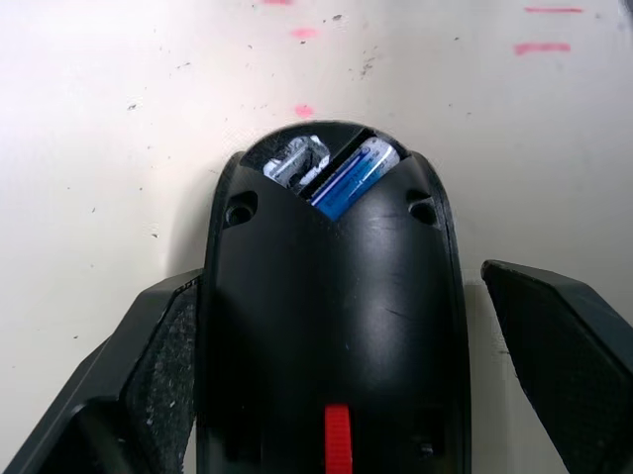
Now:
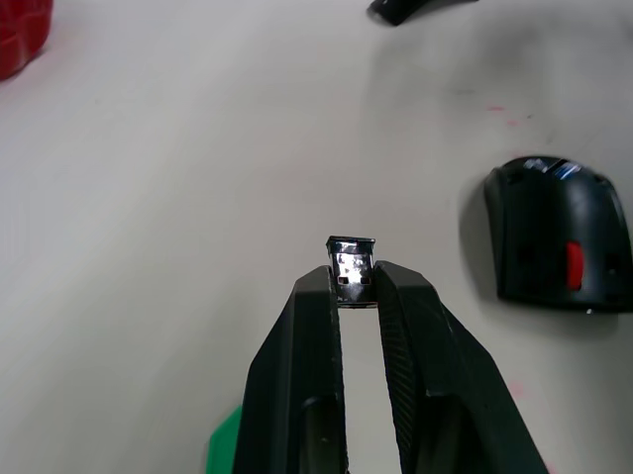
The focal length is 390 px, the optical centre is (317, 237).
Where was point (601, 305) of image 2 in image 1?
out of view
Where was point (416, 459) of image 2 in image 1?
on the gripper
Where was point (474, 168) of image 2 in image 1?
[218, 148]
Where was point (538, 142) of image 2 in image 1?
[345, 76]
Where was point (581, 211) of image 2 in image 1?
[378, 302]
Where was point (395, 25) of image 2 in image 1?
out of view
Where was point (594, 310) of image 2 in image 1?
out of view
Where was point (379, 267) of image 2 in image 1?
on the gripper
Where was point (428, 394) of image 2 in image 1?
on the gripper
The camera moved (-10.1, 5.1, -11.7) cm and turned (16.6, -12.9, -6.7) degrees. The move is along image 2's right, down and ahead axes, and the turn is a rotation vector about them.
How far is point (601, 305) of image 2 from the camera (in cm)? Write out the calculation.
Match in image 1: out of view, so can't triangulate
Depth by eye ≈ 16.5 cm
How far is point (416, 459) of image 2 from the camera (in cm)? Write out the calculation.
Match in image 1: it moves with the camera, so can't triangulate
Depth by eye ≈ 6.7 cm
